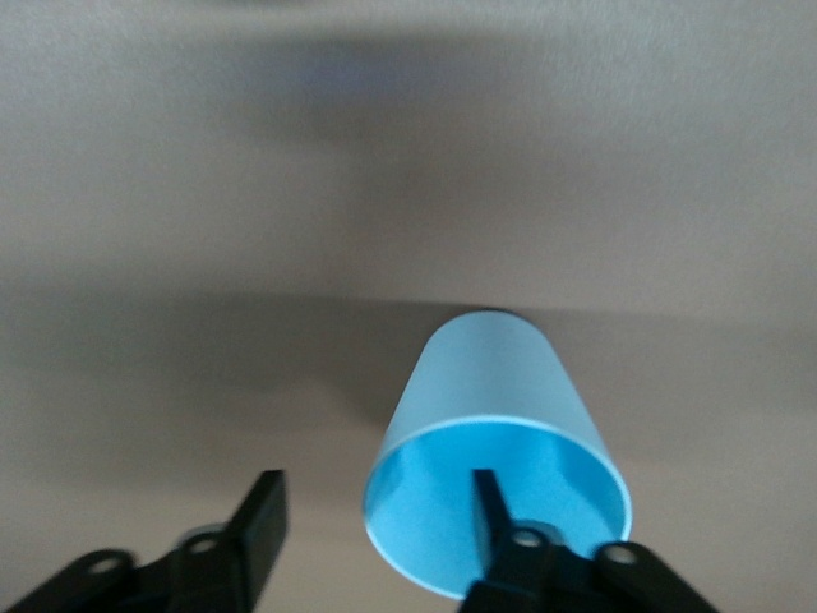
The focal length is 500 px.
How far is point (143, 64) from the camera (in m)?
0.18
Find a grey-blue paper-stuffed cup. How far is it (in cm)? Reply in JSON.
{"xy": [489, 401], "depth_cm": 13.6}
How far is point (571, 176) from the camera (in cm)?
18.0
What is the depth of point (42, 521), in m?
0.31
